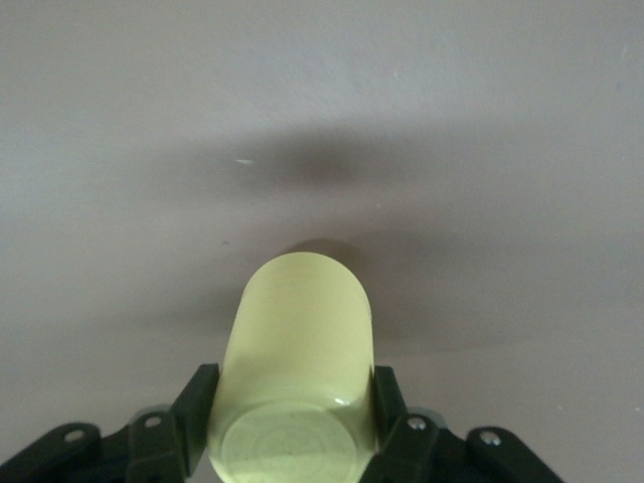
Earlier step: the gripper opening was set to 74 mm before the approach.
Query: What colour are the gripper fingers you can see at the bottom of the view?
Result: The gripper fingers are black.
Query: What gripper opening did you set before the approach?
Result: 74 mm
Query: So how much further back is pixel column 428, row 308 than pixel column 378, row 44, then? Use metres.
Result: 0.036
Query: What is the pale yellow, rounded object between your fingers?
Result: A plastic cup.
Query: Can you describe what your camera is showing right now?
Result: A pale yellow cup sits between two black gripper fingers, over a plain greyish surface with soft shadows.
